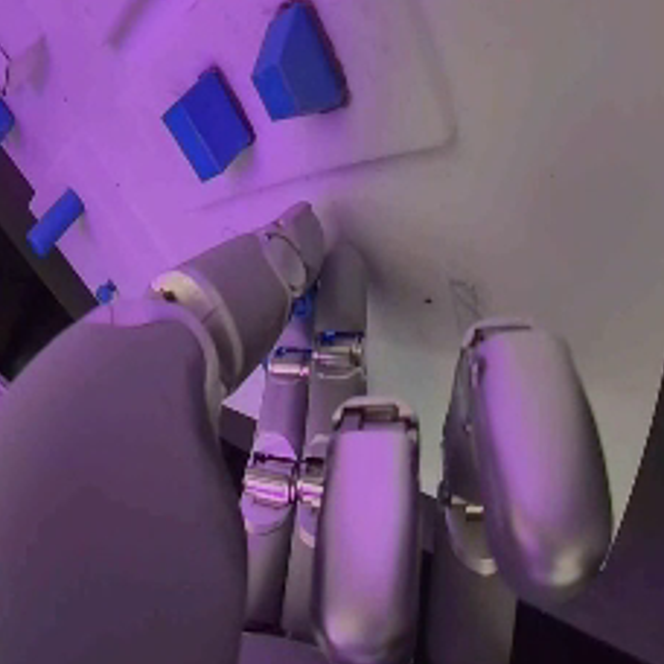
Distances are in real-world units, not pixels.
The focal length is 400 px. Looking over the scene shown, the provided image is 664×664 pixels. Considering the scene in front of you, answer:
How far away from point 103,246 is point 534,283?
0.26m

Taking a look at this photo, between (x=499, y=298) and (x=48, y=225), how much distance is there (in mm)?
230

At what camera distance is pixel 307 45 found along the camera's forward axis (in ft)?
0.28

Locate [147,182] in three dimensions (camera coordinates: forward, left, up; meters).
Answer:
(0.179, 0.088, 0.063)

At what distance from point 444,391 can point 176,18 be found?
146 mm

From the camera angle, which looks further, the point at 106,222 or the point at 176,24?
the point at 106,222

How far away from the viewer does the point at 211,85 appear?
107 mm

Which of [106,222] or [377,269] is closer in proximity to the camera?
[377,269]

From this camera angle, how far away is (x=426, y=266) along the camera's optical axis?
131 millimetres

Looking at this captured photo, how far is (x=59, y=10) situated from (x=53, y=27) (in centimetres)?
1.3

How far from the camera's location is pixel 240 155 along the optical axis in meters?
0.13

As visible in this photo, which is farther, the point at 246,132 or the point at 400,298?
the point at 400,298

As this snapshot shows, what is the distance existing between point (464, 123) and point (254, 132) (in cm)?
6.1

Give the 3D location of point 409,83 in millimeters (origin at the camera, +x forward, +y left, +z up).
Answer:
(89, -20, 46)

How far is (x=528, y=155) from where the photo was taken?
0.09 metres

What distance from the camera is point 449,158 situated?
0.340 ft

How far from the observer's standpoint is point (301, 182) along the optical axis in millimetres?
135

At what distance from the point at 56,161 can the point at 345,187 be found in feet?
0.67

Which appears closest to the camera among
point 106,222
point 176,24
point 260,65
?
point 260,65

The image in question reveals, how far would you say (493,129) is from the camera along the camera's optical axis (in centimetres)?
9.3

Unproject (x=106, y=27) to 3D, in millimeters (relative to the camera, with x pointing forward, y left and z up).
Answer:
(115, 74, 93)

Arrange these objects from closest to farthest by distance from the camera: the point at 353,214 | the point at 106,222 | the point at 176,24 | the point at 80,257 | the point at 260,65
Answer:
the point at 260,65 < the point at 176,24 < the point at 353,214 < the point at 106,222 < the point at 80,257

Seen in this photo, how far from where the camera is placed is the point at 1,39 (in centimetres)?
12.3
